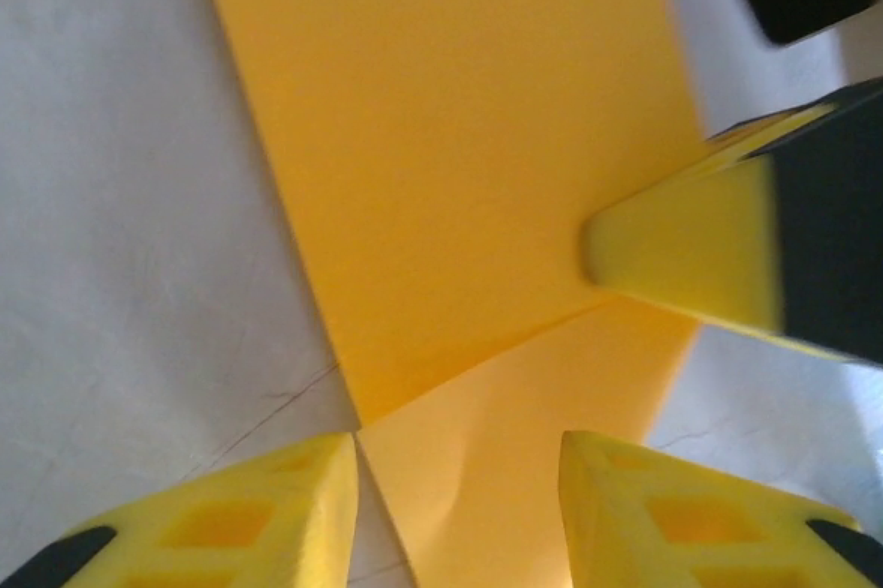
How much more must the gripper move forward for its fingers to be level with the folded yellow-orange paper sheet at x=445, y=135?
Something like 0.068 m.
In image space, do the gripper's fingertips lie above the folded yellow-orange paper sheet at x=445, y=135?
No.
